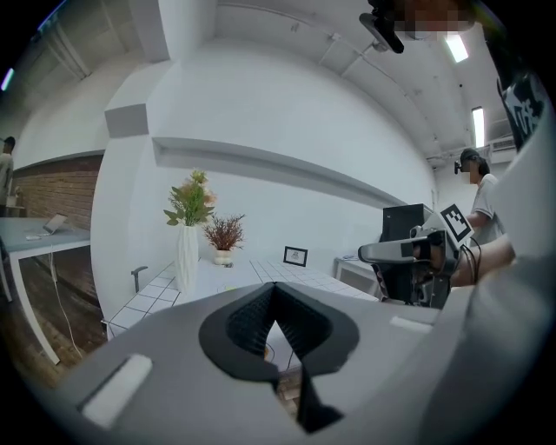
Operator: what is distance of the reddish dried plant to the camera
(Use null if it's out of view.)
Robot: About 64.5 cm.
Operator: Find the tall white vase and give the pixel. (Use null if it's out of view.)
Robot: (187, 257)
